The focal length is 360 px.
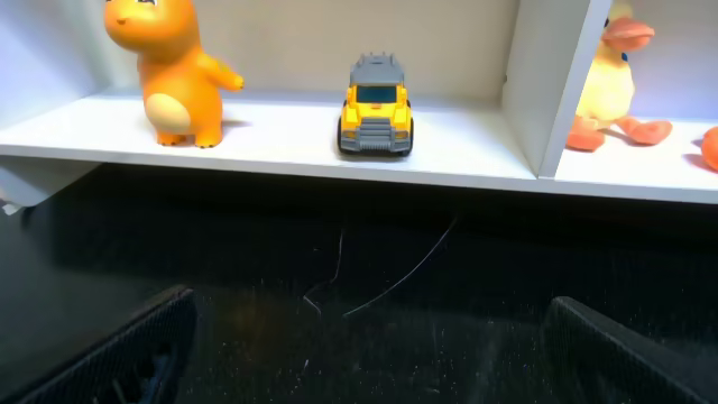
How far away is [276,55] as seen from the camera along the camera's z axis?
453mm

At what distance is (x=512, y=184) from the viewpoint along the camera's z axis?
283 millimetres

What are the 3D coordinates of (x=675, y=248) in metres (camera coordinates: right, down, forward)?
(0.306, 0.043, 0.339)

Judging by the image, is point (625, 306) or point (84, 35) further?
point (84, 35)

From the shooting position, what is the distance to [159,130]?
0.320 meters

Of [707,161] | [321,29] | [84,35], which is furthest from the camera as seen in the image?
[84,35]

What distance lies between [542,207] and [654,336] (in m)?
0.165

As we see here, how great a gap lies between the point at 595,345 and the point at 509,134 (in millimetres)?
307

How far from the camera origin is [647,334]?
0.263m

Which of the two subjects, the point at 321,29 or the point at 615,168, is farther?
the point at 321,29

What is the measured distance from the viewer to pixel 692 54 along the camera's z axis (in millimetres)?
349

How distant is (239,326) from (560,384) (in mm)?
239

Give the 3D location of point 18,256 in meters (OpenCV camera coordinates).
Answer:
(-0.324, 0.052, 0.351)

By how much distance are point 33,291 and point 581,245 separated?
0.501m

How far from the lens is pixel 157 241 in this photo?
0.366 meters

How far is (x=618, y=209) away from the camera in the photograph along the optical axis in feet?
1.289

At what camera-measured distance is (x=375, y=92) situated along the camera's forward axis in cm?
28.5
